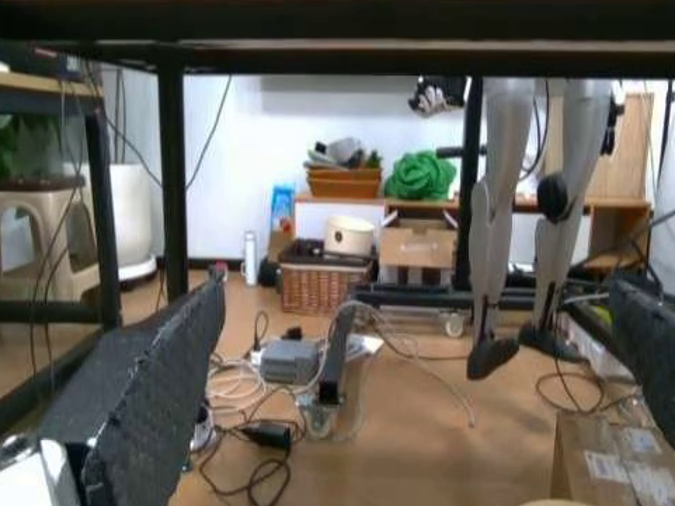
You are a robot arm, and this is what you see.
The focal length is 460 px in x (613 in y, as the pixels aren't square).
Query: Could you estimate how far the surface at (223, 418) is from the camera in feet? A rough figure will do.
Result: 4
Query: Could you estimate how far the surface at (152, 248) is from the camera in feet? A rough figure will do.
Result: 9
Query: Could you estimate how far the surface at (240, 304) is from the camera in feet? A rough figure will do.
Result: 7
Query: Could you estimate how far the surface at (230, 250) is from the camera in feet? A rough figure will do.
Result: 9
Query: Could you estimate how far the surface at (292, 21) is from the camera in feet? A rough figure will do.
Result: 2
